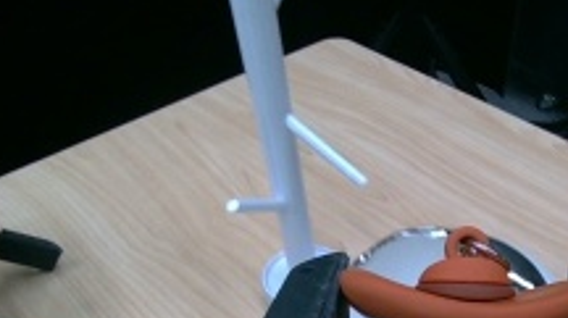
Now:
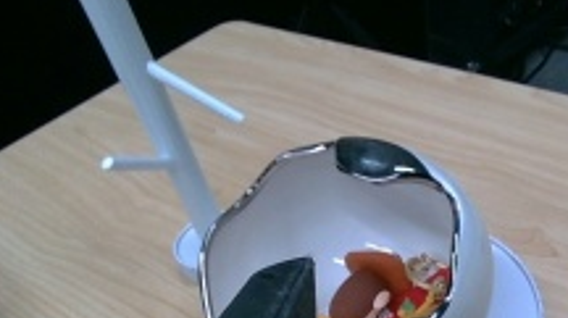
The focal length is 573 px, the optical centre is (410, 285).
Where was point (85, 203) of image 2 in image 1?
[179, 205]
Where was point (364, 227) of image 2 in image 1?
hidden
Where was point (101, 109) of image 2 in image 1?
[202, 106]
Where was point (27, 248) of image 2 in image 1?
[120, 241]
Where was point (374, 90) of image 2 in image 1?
[472, 142]
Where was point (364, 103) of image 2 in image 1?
[460, 154]
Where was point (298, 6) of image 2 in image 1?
[391, 12]
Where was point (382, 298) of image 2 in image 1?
out of view
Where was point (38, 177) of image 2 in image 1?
[137, 168]
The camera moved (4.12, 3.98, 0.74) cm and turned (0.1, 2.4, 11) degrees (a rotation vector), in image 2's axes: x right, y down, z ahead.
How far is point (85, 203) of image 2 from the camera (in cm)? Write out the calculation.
Match in image 1: (179, 205)
Lens distortion: small
With the camera's turn undone = (179, 205) rotated by (-0.1, -2.4, -11) degrees = (140, 253)
Parallax in x = 140 − 85 = 55 px
Pixels from centre = 140 − 410 = -270 px
Depth = (focal length × move right − pixels from centre × move ahead) ÷ parallax = (573 × 4.12 − (-270) × 0.74) ÷ 55 = (2360.76 − (-199.8)) ÷ 55 = 2560.56 ÷ 55 = 46.6 cm
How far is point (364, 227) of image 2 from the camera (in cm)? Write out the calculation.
Match in image 1: hidden, so can't triangulate
Estimated depth ≈ 31.4 cm
